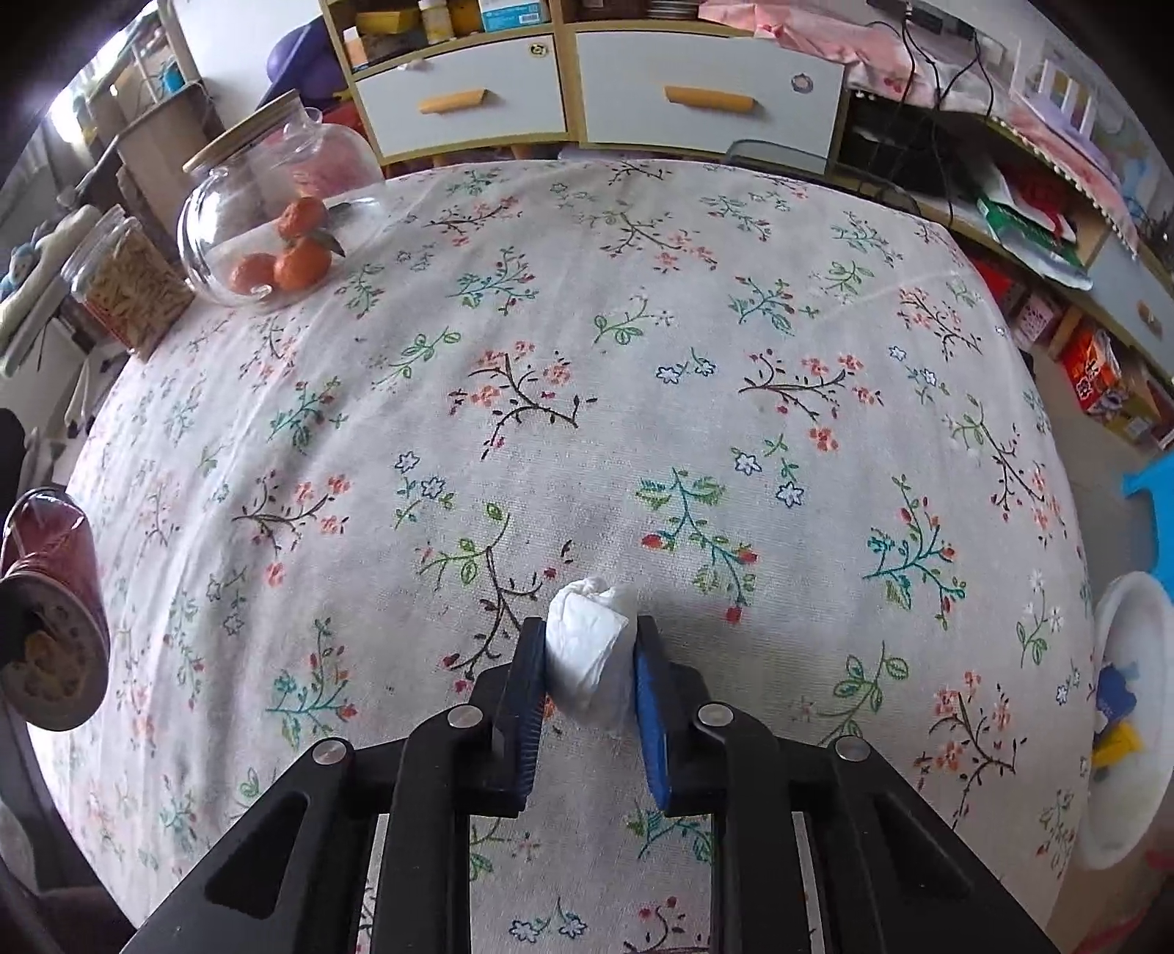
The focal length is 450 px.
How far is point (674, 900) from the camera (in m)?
0.094
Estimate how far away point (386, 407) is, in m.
0.170
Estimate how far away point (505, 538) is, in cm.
14.4
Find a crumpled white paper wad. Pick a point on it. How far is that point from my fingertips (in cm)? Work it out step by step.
Where the fingertips would meet: at (593, 640), depth ≈ 12.9 cm
Crumpled white paper wad: at (589, 661), depth ≈ 10.3 cm
Ahead = object depth − fingertip depth = 10.3 − 12.9 = -2.6 cm
Right of the fingertips ≈ -0.1 cm
Down from the fingertips ≈ -0.2 cm
Total distance = √(ahead² + right² + down²) = √((-2.6)² + (-0.1)² + (-0.2)²) = 2.6 cm
